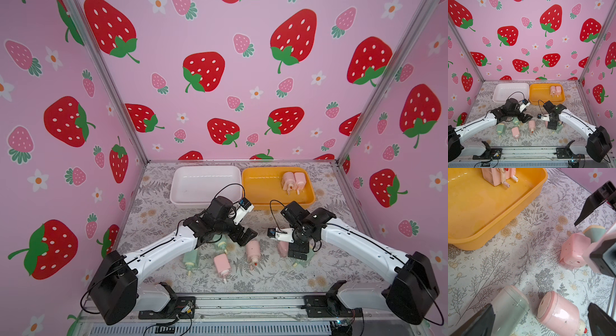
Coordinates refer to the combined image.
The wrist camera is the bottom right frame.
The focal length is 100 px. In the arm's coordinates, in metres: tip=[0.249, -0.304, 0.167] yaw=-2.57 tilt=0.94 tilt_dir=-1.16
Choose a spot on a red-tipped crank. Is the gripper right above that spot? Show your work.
Red-tipped crank: at (557, 311)
Spot straight below the gripper: (528, 303)
Error right in the picture ≈ 0.038 m
Error up in the picture ≈ -0.010 m
Picture right, in the arm's axes = (cos(yaw), sin(yaw)) = (cos(-2.57), sin(-2.57)) = (-0.841, -0.541)
Picture up, in the arm's axes = (-sin(yaw), cos(yaw)) = (0.541, -0.841)
Move = error right × picture right + error up × picture up = 0.038 × (-0.841, -0.541) + (-0.010) × (0.541, -0.841) = (-0.037, -0.012) m
New position = tip + move = (0.249, -0.304) + (-0.037, -0.012) = (0.212, -0.316) m
Length of the move = √((-0.037)² + (-0.012)²) = 0.039 m
Lined up (within 0.02 m)? 0.039 ≥ 0.02, so no
